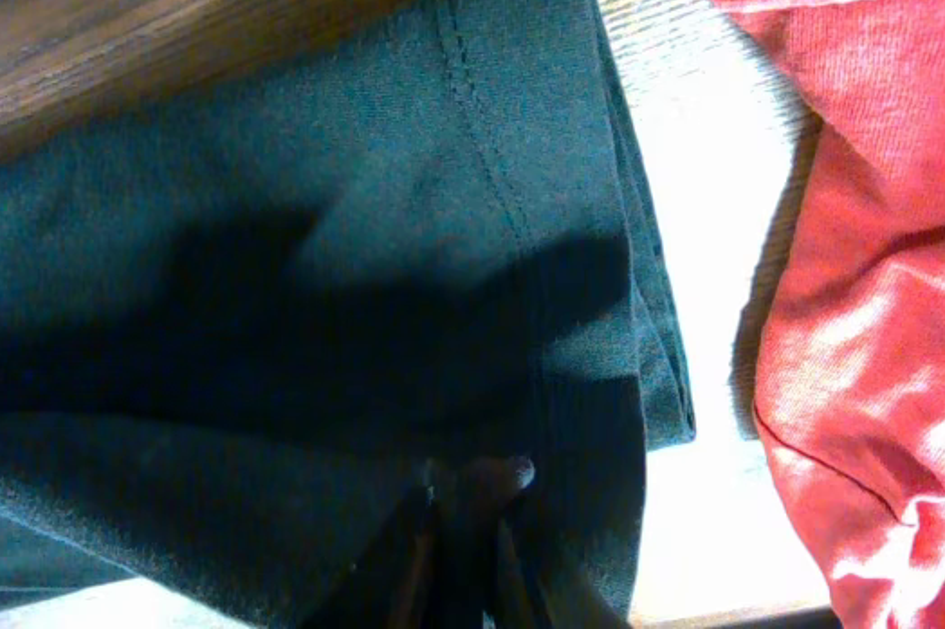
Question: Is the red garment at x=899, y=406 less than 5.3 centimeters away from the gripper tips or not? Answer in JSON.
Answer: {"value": false}

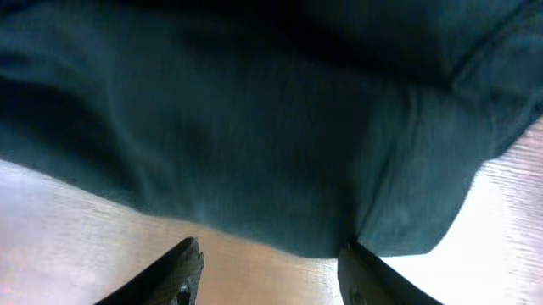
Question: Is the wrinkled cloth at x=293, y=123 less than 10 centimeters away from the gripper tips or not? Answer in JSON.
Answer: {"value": true}

